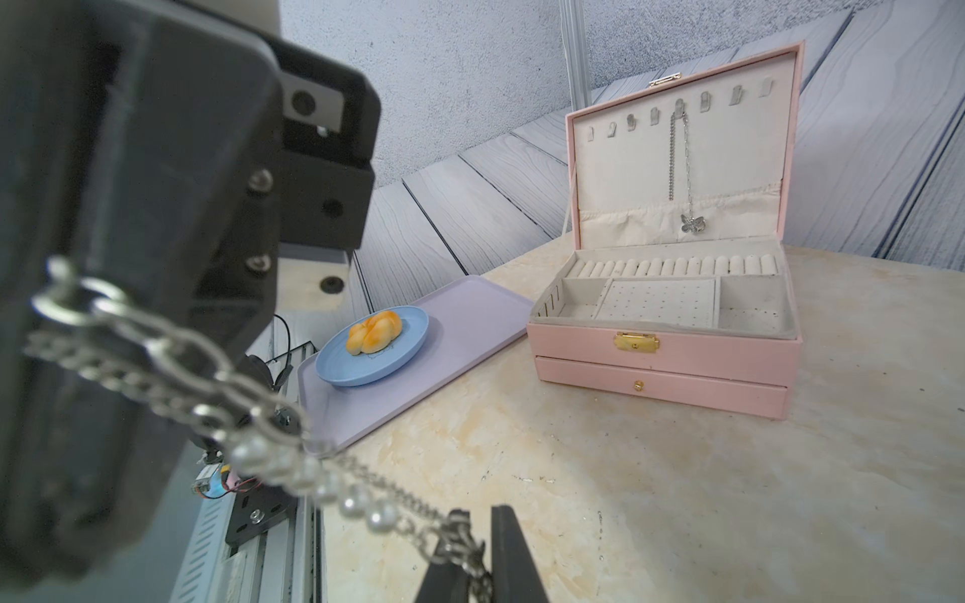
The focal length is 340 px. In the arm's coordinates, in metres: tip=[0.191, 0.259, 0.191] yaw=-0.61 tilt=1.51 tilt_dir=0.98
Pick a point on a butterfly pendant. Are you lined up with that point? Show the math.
Butterfly pendant: pixel (691, 225)
Going straight down, the gripper lands: below the picture
Error right in the picture ~ 0.234 m
Error up in the picture ~ 0.341 m
Picture right, in the arm's axes = (cos(yaw), sin(yaw)) = (cos(-0.61), sin(-0.61)) = (0.820, -0.573)
Picture up, in the arm's axes = (-sin(yaw), cos(yaw)) = (0.573, 0.820)
Move = error right * picture right + error up * picture up = 0.234 * (0.820, -0.573) + 0.341 * (0.573, 0.820) = (0.387, 0.146) m
Goal = tip + move = (0.191, 0.259) + (0.387, 0.146) = (0.578, 0.405) m
Distance to move = sqrt(0.387**2 + 0.146**2) = 0.414 m
Lined up (within 0.02 m)? 0.414 >= 0.02, so no
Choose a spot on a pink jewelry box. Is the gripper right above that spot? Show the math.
Pink jewelry box: pixel (663, 345)
Going straight down, the gripper lands: below the picture
Error right in the picture ~ 0.133 m
Error up in the picture ~ 0.189 m
Picture right, in the arm's axes = (cos(yaw), sin(yaw)) = (cos(-0.61), sin(-0.61)) = (0.820, -0.573)
Picture up, in the arm's axes = (-sin(yaw), cos(yaw)) = (0.573, 0.820)
Move = error right * picture right + error up * picture up = 0.133 * (0.820, -0.573) + 0.189 * (0.573, 0.820) = (0.217, 0.079) m
Goal = tip + move = (0.191, 0.259) + (0.217, 0.079) = (0.408, 0.338) m
Distance to move = sqrt(0.217**2 + 0.079**2) = 0.231 m
Lined up (within 0.02 m)? 0.231 >= 0.02, so no
